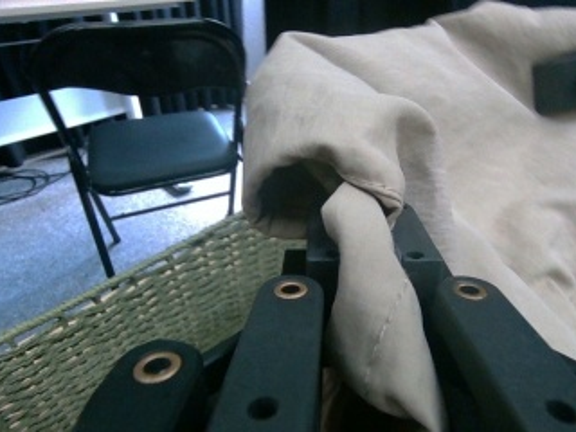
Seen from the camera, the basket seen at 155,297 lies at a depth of 31 centimetres.
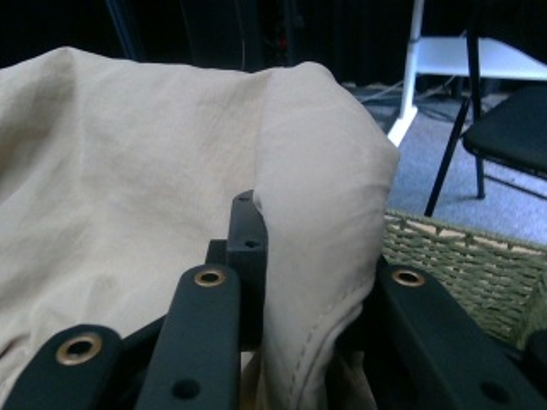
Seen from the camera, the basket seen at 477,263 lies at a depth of 30 centimetres.
